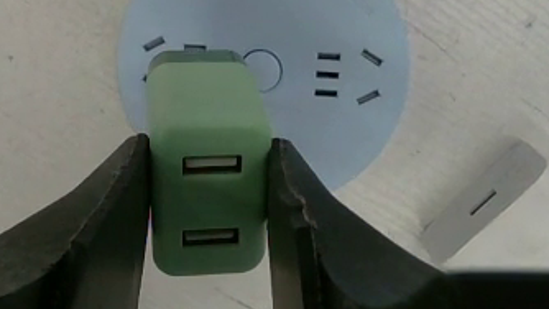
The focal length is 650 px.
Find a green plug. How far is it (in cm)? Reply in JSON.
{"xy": [209, 122], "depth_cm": 13.4}
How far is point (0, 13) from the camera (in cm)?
25.4
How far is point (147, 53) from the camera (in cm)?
22.3
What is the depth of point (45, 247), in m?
0.083
